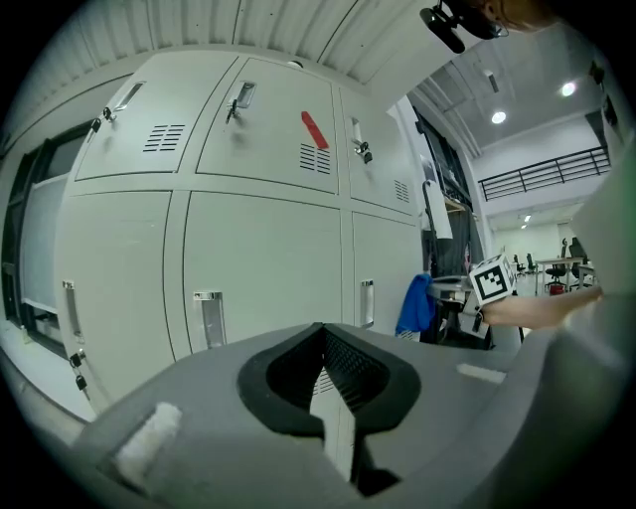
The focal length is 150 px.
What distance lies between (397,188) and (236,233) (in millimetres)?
429

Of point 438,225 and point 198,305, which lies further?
point 438,225

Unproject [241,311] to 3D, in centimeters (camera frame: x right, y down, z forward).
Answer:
(-11.4, 8.7, 19.7)

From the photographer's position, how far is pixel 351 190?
308 millimetres

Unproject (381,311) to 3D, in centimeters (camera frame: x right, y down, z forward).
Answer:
(14.3, 13.9, 32.5)

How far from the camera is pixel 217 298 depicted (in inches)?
7.17

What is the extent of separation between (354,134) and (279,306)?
44.1 cm

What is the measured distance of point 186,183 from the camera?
0.167 meters

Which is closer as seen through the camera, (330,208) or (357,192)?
(330,208)

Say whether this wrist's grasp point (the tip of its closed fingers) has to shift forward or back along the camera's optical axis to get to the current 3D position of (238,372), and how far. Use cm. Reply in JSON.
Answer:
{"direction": "back", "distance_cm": 5.9}

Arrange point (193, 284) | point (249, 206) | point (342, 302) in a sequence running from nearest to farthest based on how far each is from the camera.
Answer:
point (193, 284) < point (249, 206) < point (342, 302)

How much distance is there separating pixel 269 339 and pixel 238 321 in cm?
14.8

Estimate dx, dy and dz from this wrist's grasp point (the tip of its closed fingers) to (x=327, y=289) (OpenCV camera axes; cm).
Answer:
(0.5, 1.3, 15.4)

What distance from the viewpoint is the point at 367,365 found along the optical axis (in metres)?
0.064

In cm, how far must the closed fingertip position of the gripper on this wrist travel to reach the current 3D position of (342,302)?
17.5

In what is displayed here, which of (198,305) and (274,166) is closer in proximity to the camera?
(198,305)

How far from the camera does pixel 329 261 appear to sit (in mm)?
270

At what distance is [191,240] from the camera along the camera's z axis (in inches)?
6.72

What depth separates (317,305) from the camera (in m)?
0.253

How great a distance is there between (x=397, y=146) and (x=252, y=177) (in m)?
0.512

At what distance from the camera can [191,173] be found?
0.559ft

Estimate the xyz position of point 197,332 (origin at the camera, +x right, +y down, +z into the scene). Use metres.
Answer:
(-0.175, 0.114, 0.163)

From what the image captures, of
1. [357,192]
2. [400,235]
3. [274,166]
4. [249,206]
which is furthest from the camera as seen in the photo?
[400,235]

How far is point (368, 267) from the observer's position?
0.313 metres

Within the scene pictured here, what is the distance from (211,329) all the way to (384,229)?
39.5cm

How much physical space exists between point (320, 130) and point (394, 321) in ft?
1.628

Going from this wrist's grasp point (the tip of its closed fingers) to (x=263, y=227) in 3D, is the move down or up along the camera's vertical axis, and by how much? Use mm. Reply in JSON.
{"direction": "up", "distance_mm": 92}
